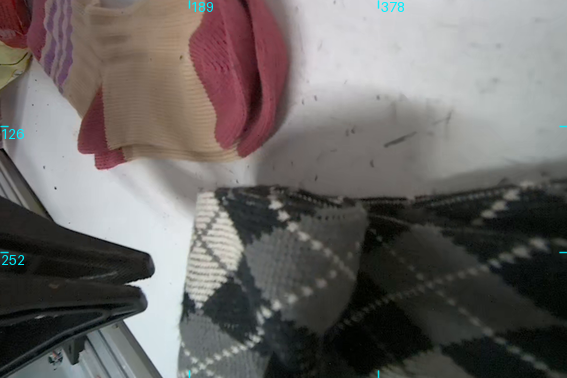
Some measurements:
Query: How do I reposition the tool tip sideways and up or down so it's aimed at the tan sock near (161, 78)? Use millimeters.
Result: left: 73mm, up: 47mm
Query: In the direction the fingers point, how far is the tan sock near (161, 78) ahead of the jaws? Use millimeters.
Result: 114mm
